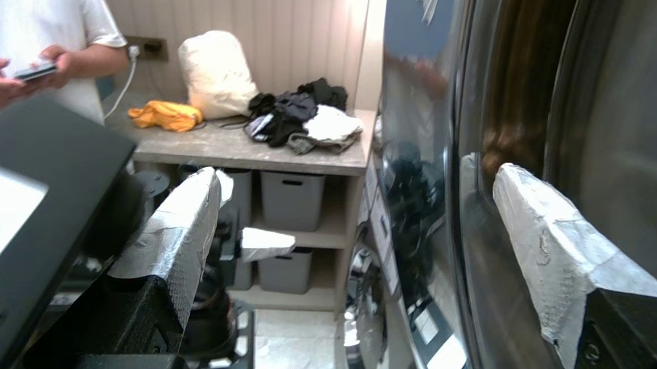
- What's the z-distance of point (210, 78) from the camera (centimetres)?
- 135.3 centimetres
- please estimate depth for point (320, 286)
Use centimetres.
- 180.9 centimetres
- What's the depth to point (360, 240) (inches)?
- 48.7 inches
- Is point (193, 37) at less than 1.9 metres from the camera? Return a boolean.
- true
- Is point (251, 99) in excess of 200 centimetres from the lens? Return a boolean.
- false
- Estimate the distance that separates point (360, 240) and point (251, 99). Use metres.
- 0.679 metres
